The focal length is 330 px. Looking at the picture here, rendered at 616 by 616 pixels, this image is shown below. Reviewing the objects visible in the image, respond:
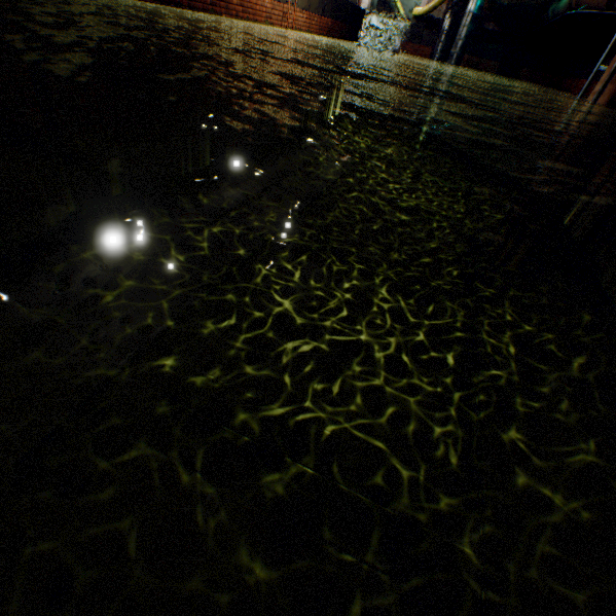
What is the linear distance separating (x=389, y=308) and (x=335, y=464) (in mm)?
3810

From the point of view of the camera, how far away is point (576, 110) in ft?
42.1

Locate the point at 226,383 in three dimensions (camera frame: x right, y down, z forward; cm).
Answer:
(-121, 111, 491)

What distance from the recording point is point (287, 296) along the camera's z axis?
6840 mm

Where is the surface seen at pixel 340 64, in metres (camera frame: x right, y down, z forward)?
(1.48, -11.07, 14.72)

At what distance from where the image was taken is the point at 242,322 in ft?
19.6

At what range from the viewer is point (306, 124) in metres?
13.7

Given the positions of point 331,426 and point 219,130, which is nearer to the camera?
point 331,426

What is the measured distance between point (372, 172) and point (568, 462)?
494 inches

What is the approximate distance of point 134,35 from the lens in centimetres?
533

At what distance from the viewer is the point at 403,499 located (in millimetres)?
4080

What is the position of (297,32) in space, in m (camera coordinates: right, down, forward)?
(-0.33, -8.66, 10.14)

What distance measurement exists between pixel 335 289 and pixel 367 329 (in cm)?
127

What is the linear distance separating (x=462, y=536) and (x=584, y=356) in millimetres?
4293

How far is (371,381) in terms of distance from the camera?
5603 mm

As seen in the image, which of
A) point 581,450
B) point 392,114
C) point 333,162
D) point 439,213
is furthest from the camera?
point 392,114

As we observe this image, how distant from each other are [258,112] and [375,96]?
47.5ft

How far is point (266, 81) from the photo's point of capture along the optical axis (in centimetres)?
959

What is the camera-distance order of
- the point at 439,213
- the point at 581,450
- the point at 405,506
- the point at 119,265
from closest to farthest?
the point at 405,506 → the point at 581,450 → the point at 119,265 → the point at 439,213

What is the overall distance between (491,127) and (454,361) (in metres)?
19.5

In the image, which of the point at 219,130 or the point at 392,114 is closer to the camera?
the point at 219,130

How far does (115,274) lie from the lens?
5.55 metres

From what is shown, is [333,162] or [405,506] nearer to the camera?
[405,506]
